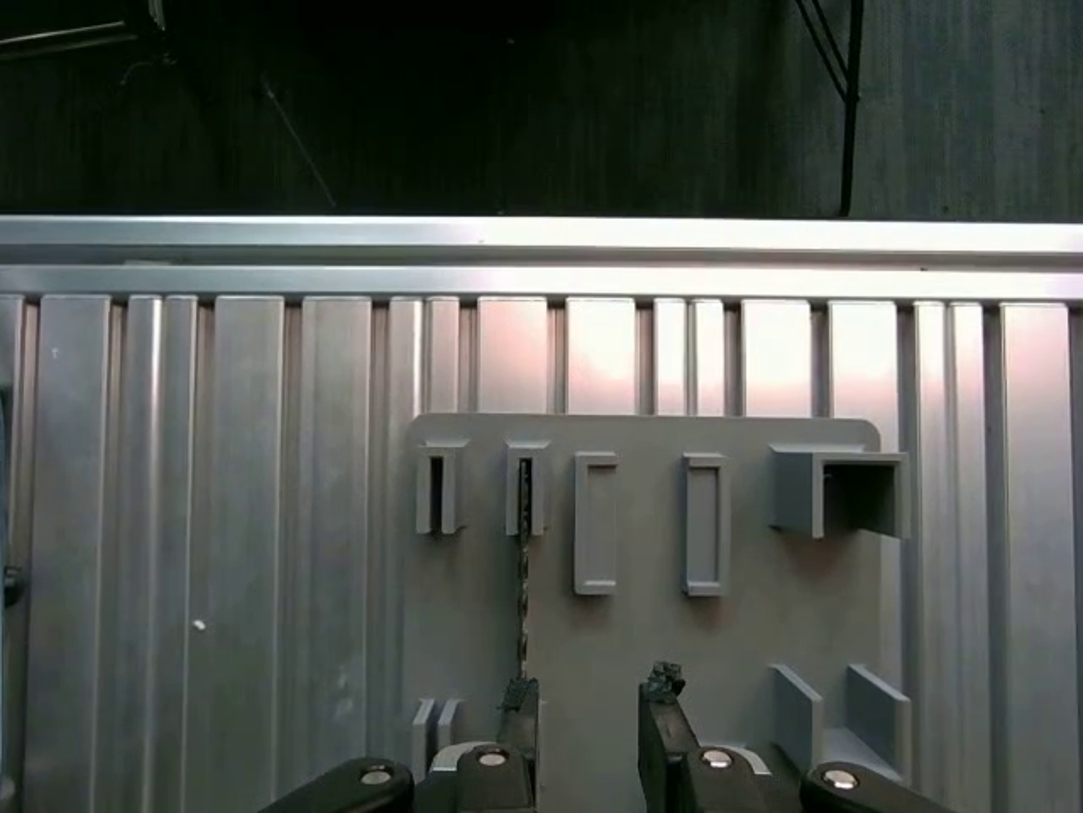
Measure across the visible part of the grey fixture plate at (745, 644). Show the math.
Physical span ≈ 20.8 cm
Opposite edges: (405, 611), (879, 617)
Span in pixels = √((879 − 405)² + (617 − 611)²) = 474 px
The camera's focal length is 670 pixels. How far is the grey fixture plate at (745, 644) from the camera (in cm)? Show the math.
Depth = focal length × physical span / span in pixels = 670 × 20.8 / 474 = 29.4 cm
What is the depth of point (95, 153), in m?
1.140
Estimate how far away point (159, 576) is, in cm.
29.7
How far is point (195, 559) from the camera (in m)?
0.297
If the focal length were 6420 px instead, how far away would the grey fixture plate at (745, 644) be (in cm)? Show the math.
Depth = focal length × physical span / span in pixels = 6420 × 20.8 / 474 = 281.7 cm
